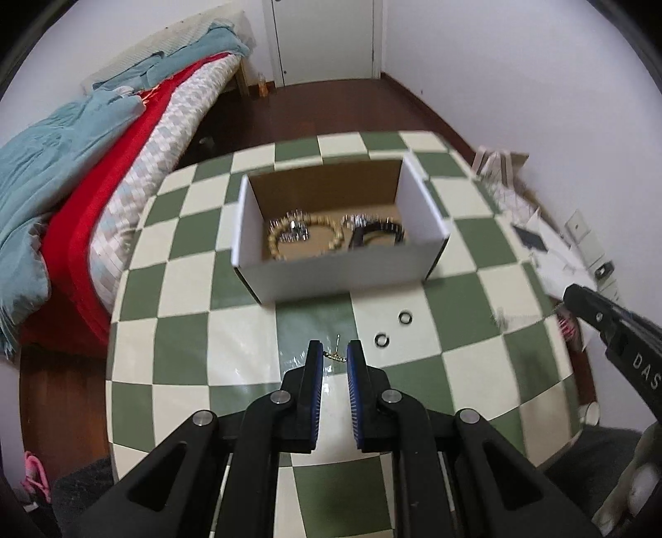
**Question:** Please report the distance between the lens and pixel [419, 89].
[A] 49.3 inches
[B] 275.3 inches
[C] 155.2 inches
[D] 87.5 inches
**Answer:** A

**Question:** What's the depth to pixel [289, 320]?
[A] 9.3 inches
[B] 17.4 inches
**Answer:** A

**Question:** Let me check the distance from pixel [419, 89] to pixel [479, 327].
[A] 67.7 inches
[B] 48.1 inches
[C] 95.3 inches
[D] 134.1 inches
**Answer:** A

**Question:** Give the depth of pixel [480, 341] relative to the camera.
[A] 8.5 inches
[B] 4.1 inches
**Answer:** A

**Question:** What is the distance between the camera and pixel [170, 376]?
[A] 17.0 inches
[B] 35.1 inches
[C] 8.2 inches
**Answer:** C

